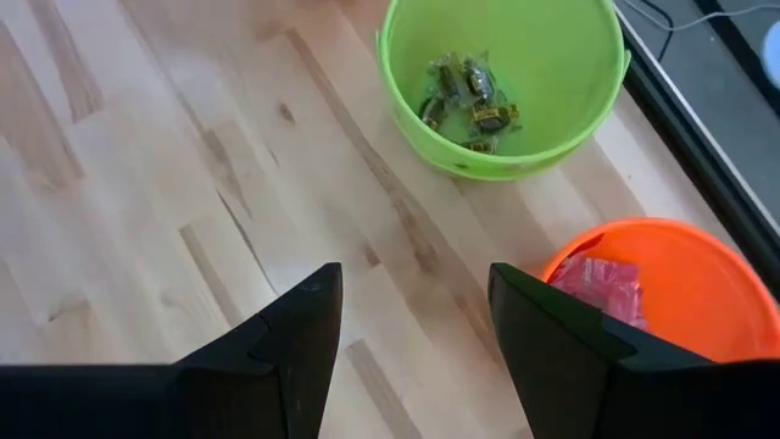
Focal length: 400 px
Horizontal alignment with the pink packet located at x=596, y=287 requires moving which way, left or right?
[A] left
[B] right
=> [B] right
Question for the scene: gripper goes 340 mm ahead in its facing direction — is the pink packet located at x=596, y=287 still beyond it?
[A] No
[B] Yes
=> [A] No
